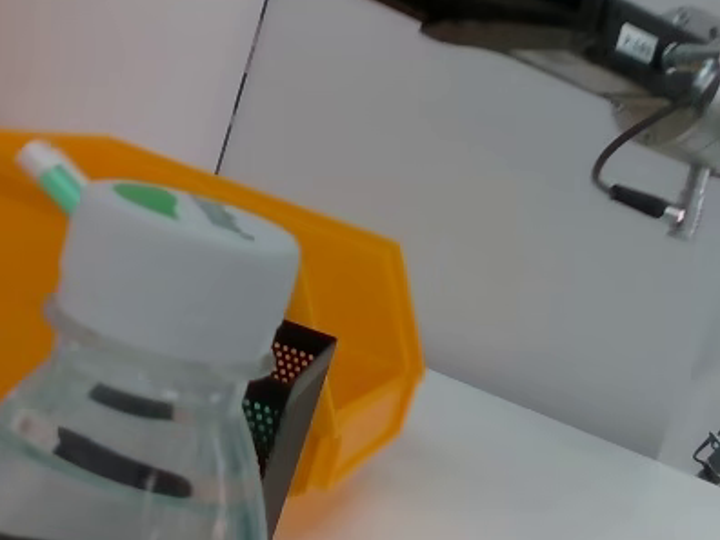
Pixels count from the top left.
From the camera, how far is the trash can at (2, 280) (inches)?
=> It's 19.4 in away.
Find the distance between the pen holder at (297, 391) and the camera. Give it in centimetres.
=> 33.8 cm from the camera.
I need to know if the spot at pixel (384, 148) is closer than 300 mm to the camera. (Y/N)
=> N
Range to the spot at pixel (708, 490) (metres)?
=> It's 0.743 m away.
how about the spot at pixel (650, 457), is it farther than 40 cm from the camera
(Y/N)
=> Y
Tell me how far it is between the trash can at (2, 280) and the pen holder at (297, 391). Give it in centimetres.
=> Looks like 21.0 cm.
